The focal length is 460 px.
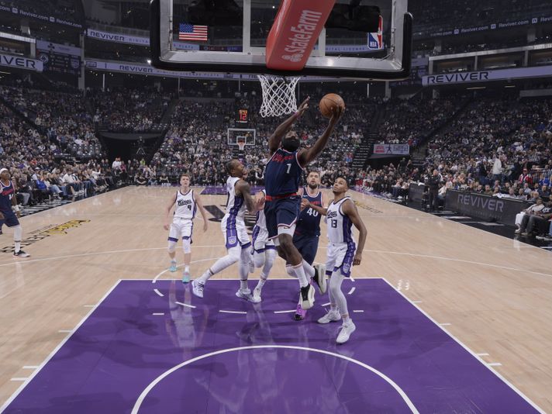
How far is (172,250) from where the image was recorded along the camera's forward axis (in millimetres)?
7521

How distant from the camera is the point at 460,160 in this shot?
2623 cm

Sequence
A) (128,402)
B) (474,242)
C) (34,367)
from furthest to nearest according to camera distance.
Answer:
(474,242) → (34,367) → (128,402)

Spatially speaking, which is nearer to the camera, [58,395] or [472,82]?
[58,395]

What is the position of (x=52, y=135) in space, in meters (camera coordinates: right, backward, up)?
(-14.41, -29.81, 4.62)

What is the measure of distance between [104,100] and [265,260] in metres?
34.8

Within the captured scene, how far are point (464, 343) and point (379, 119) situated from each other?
34.0 meters

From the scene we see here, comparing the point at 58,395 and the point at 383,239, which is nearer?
the point at 58,395

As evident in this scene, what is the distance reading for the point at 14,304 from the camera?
6.11m

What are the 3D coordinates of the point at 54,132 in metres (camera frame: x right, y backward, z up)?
(-14.45, -30.20, 4.83)

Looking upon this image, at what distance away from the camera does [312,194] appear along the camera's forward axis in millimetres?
6378

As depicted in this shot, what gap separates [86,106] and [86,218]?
80.9ft

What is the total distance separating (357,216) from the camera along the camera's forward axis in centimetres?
489

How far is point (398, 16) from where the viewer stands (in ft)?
18.1

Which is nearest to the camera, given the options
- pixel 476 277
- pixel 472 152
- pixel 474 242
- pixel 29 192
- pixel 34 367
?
pixel 34 367

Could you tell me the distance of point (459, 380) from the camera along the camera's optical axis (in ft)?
13.3

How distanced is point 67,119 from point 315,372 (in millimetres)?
33043

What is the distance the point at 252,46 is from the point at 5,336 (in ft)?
14.0

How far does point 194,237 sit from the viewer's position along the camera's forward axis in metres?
11.6

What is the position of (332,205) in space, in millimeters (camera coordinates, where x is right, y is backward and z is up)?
(641, -5133, 22)

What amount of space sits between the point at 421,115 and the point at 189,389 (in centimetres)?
3468

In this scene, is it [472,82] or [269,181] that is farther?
[472,82]

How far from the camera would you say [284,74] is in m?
5.50
